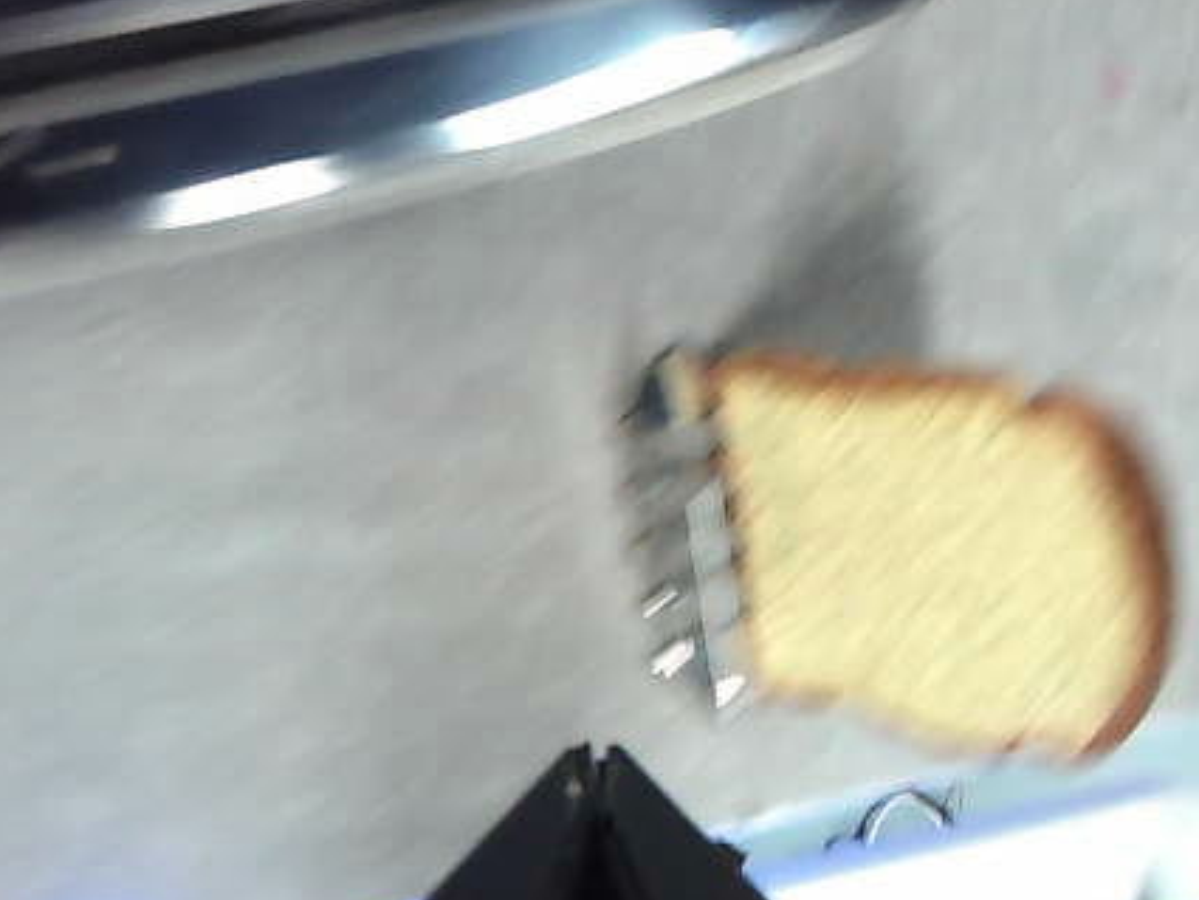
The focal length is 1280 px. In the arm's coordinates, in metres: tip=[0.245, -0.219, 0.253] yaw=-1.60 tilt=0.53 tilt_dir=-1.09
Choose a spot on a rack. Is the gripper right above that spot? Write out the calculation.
Rack: at (681, 528)
Where the gripper would land: (192, 547)
Offset right in the image ~ 0.154 m
Offset up in the image ~ -0.003 m
Image right, in the arm's axes = (cos(yaw), sin(yaw)) = (cos(-1.60), sin(-1.60)) = (-0.029, -1.000)
Image up, in the arm's axes = (-sin(yaw), cos(yaw)) = (1.000, -0.029)
Move = offset right * image right + offset up * image up = 0.154 * (-0.029, -1.000) + (-0.003) * (1.000, -0.029) = (-0.007, -0.154) m
New position = tip + move = (0.245, -0.219) + (-0.007, -0.154) = (0.238, -0.373) m
Distance to move = sqrt((-0.007)**2 + (-0.154)**2) = 0.154 m
Lined up (within 0.02 m)? 0.154 >= 0.02, so no
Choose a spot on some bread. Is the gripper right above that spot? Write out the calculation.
Bread: at (940, 557)
Where the gripper would land: (192, 547)
Offset right in the image ~ 0.189 m
Offset up in the image ~ -0.005 m
Image right, in the arm's axes = (cos(yaw), sin(yaw)) = (cos(-1.60), sin(-1.60)) = (-0.029, -1.000)
Image up, in the arm's axes = (-sin(yaw), cos(yaw)) = (1.000, -0.029)
Move = offset right * image right + offset up * image up = 0.189 * (-0.029, -1.000) + (-0.005) * (1.000, -0.029) = (-0.010, -0.189) m
New position = tip + move = (0.245, -0.219) + (-0.010, -0.189) = (0.235, -0.408) m
Distance to move = sqrt((-0.010)**2 + (-0.189)**2) = 0.189 m
Lined up (within 0.02 m)? 0.189 >= 0.02, so no
